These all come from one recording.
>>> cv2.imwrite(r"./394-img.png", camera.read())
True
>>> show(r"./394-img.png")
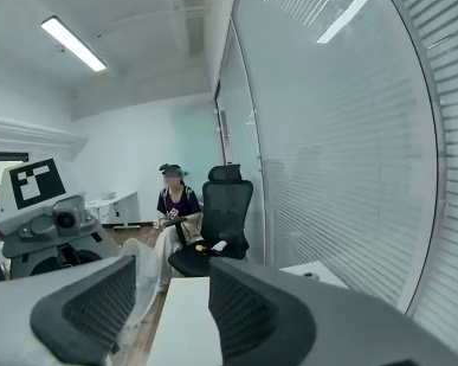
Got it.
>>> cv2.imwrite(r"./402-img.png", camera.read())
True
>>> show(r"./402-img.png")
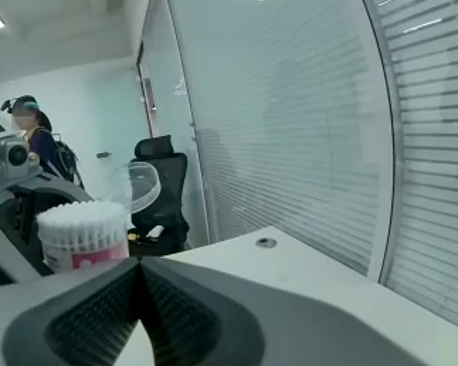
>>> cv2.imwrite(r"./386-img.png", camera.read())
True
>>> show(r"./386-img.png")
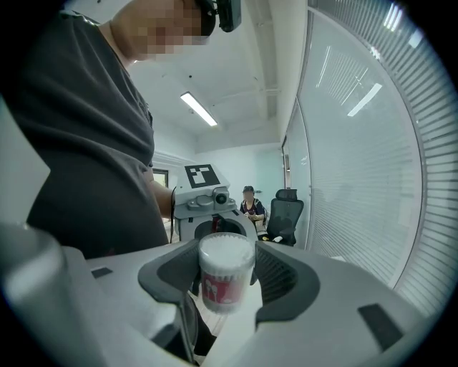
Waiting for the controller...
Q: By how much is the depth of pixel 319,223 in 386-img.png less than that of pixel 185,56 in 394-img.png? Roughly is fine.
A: 2.2 metres
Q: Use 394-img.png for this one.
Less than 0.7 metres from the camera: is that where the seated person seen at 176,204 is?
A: nope
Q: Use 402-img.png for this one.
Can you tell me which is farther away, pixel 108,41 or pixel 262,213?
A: pixel 108,41
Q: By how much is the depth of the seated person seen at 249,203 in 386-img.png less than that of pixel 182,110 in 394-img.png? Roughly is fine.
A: 1.4 metres
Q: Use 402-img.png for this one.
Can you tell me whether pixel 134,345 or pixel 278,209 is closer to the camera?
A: pixel 134,345
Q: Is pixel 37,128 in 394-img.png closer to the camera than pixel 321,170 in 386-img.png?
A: nope
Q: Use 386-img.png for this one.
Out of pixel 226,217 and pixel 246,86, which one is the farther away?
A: pixel 246,86
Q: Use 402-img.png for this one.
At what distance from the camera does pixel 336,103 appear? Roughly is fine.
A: 0.5 metres
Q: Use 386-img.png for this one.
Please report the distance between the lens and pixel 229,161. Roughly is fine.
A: 3.5 metres
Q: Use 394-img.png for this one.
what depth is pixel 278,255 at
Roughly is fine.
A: 1.2 metres
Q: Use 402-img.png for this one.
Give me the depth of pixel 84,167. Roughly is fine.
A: 2.6 metres
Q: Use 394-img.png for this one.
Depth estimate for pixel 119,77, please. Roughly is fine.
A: 2.8 metres
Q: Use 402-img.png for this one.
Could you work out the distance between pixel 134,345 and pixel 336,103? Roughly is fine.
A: 0.7 metres
